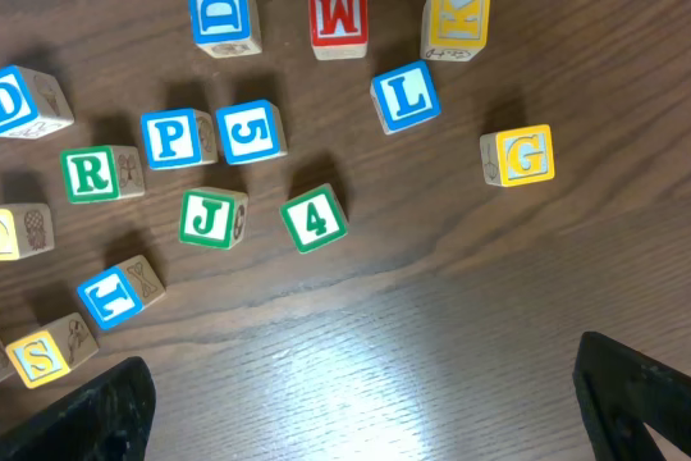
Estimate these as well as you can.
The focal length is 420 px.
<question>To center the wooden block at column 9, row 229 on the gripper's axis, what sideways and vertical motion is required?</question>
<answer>Left 19.6 cm / down 2.7 cm</answer>
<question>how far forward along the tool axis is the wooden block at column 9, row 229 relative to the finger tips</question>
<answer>14.0 cm</answer>
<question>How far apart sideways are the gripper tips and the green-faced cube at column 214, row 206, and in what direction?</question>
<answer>Left 7.7 cm</answer>
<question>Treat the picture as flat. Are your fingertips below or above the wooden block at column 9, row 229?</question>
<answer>Below</answer>
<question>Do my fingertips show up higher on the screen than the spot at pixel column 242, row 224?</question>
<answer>No</answer>
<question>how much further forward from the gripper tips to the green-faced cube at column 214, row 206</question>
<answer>14.4 cm</answer>
